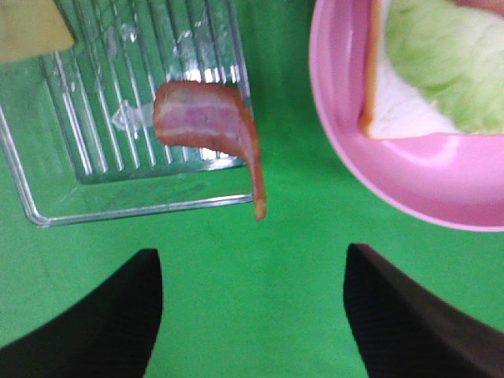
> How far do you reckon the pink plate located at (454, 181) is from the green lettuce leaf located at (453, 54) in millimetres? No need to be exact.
Best guess: 80 mm.
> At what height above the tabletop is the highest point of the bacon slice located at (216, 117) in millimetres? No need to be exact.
It reaches 52 mm.
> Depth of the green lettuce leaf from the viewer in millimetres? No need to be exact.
I'd say 208 mm.
